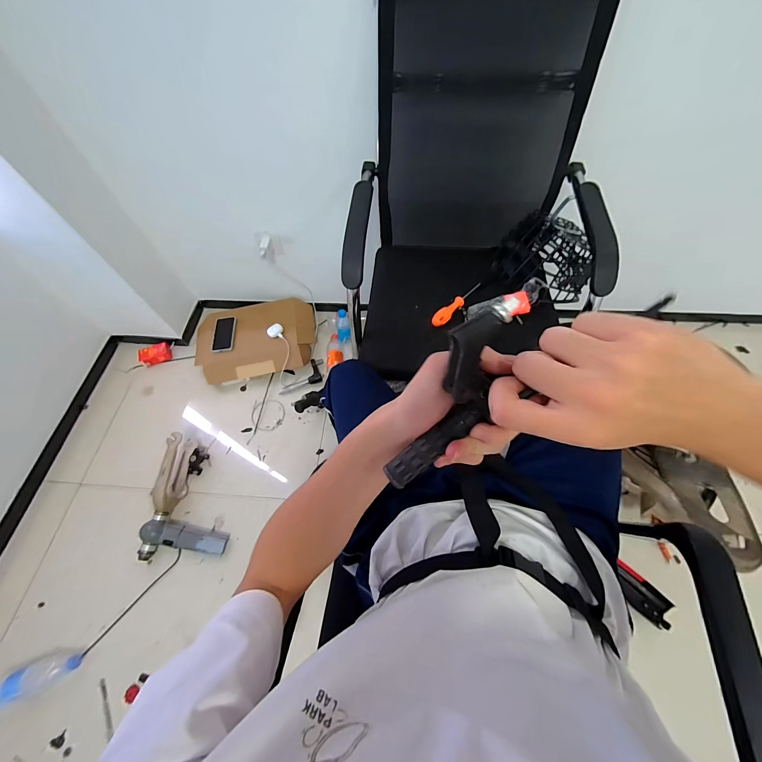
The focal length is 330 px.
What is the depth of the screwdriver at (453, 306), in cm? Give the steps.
Opposite edges: (432, 326), (480, 282)
Physical size across the view: about 16.3 cm
Size in the image = sqrt((480 - 432)^2 + (326 - 282)^2) = 65 px
Depth = focal length * physical size / size in the image = 330 * 16.3 / 65 = 82.8 cm
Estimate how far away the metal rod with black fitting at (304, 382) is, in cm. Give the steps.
Opposite edges: (279, 394), (315, 360)
Physical size across the view: about 19.0 cm
Size in the image = sqrt((315 - 279)^2 + (394 - 360)^2) = 50 px
Depth = focal length * physical size / size in the image = 330 * 19.0 / 50 = 125.4 cm
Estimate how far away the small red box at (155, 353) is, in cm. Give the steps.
Opposite edges: (137, 359), (171, 350)
Physical size across the view: about 14.6 cm
Size in the image = sqrt((171 - 137)^2 + (359 - 350)^2) = 35 px
Depth = focal length * physical size / size in the image = 330 * 14.6 / 35 = 137.7 cm
